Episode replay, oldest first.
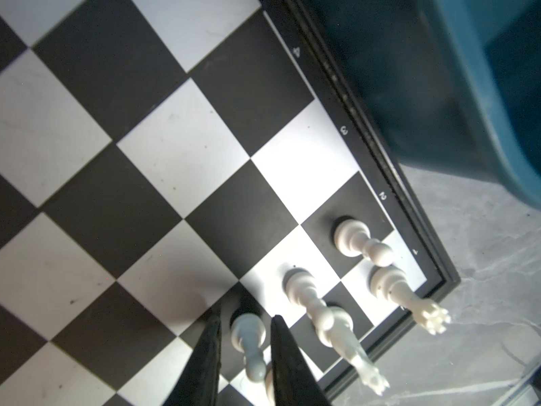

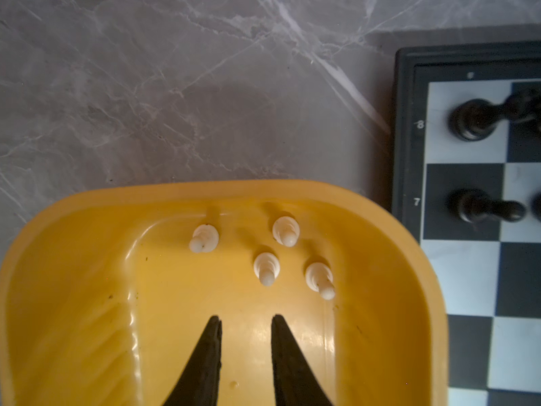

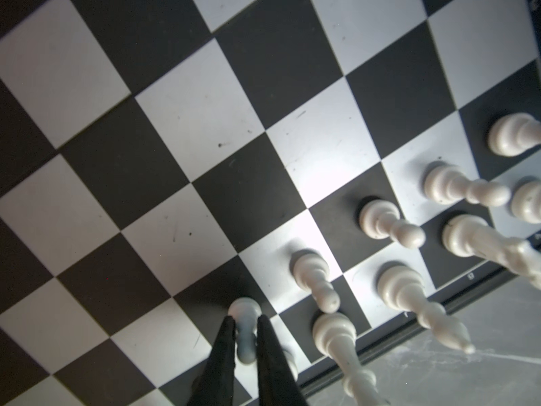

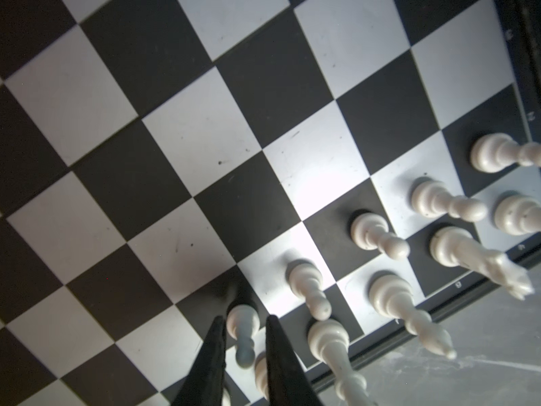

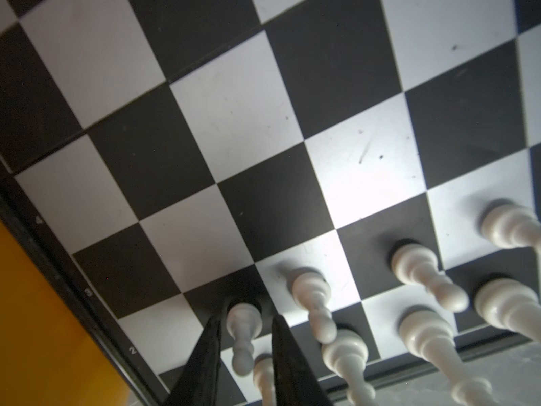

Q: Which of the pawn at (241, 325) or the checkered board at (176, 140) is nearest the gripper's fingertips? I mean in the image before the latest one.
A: pawn
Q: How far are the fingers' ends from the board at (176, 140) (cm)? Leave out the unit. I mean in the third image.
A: 8
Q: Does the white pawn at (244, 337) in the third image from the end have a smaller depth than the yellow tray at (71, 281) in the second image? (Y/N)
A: Y.
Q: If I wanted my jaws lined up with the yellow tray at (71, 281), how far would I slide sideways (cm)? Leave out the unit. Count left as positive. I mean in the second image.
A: 9
